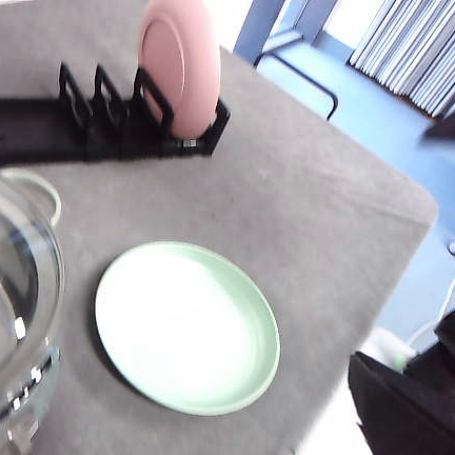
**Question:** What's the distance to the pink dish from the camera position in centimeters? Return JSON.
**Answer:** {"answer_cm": 58.1}

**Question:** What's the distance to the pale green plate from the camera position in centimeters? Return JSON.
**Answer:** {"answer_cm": 51.9}

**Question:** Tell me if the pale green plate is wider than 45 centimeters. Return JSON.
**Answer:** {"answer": false}

